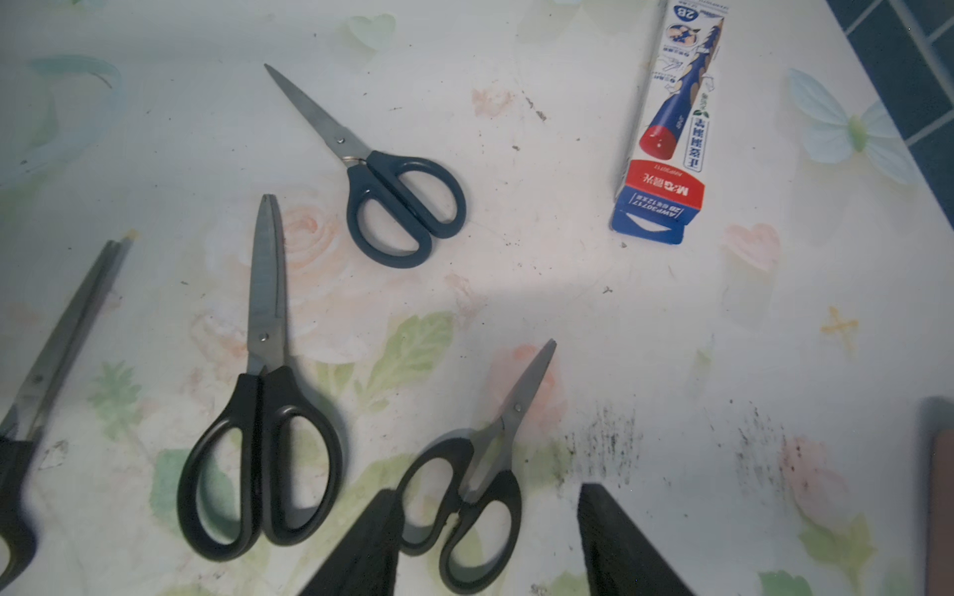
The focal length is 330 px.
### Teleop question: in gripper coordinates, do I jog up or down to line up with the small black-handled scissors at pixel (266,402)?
Down

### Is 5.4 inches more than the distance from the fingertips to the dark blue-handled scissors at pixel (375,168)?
Nope

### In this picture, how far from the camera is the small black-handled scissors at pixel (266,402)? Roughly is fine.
6 inches

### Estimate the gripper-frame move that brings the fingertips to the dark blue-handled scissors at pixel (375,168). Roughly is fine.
2 inches left, 3 inches up, 6 inches forward

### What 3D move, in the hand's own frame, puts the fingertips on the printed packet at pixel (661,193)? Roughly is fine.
4 inches right, 2 inches up, 6 inches forward

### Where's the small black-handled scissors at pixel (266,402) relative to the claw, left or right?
Left

